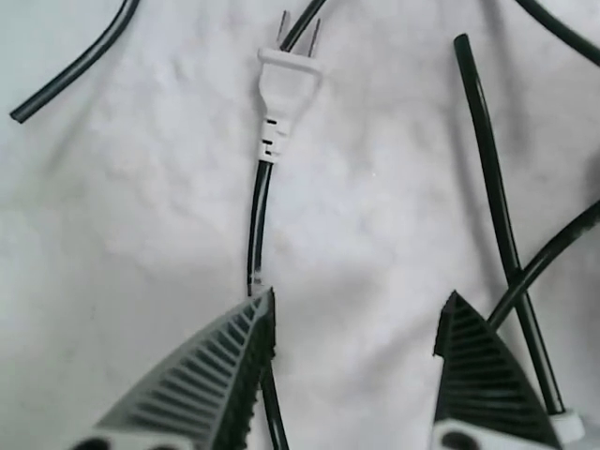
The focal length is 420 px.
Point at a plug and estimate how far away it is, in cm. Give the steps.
Position in the image: (291, 77)
Opposite edges: (260, 92), (316, 91)
Apparent span = sqrt((316 - 260)^2 + (92 - 91)^2) = 56 px
Physical span ≈ 2.0 cm
Distance from the camera = focal length * physical span / apparent span = 420 * 2.0 / 56 = 15.0 cm
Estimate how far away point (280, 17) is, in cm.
15.7
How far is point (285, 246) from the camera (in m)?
0.155
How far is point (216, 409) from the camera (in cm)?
8.4
